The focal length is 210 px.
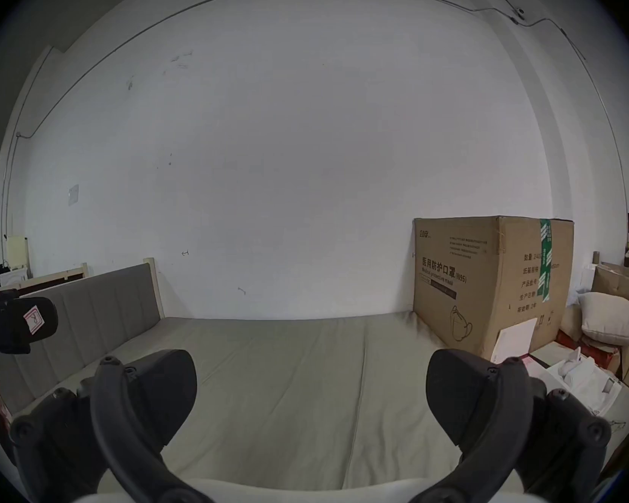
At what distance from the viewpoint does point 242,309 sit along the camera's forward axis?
1.103 meters

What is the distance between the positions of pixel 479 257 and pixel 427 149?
73.5 centimetres

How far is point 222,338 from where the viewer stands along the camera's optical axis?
2.878 ft

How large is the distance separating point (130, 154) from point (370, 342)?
5.992 feet

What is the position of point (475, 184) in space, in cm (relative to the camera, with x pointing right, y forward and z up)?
(94.7, 99.6, 39.3)

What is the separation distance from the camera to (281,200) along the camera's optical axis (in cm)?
103.7

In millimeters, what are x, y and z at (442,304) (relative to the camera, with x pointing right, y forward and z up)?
(528, 769, -216)

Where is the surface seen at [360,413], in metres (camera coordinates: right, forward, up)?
(0.120, 0.436, -0.410)

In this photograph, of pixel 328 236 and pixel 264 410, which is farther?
pixel 328 236

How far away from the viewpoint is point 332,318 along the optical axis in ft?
3.517

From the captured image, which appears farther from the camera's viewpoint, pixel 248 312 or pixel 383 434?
pixel 248 312

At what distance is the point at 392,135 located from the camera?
982mm

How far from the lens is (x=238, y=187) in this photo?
1.032m

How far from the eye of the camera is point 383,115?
0.969 meters

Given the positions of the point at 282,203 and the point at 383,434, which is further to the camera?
the point at 282,203

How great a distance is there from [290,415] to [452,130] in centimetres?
151.8

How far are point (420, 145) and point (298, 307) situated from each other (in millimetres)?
1087

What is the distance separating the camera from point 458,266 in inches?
25.81

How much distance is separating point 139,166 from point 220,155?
63.9 centimetres

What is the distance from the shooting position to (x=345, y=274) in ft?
3.521

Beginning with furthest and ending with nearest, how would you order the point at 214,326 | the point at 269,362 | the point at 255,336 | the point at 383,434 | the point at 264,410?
1. the point at 214,326
2. the point at 255,336
3. the point at 269,362
4. the point at 264,410
5. the point at 383,434

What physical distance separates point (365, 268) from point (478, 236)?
60.1cm

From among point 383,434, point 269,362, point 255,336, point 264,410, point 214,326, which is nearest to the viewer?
point 383,434
